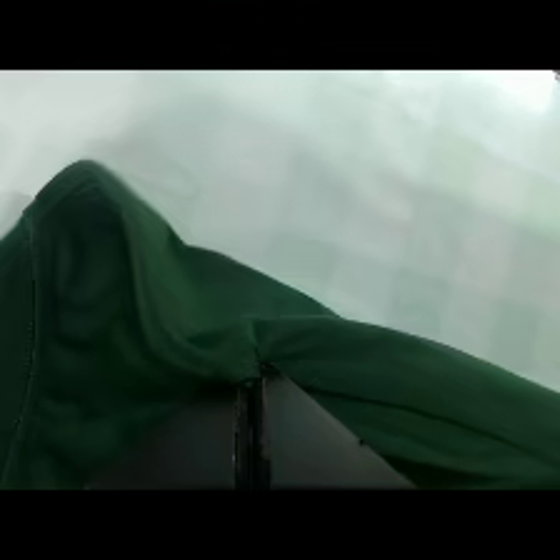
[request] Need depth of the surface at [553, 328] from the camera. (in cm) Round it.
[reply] 37 centimeters.
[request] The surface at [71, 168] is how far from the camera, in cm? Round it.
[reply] 25 centimeters.
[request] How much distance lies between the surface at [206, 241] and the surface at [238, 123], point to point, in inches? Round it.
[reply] 2 inches.
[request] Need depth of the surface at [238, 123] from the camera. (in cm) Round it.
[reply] 28 centimeters.
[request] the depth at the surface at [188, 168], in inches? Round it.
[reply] 11 inches.
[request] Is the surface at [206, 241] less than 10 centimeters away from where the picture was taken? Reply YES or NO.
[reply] NO.
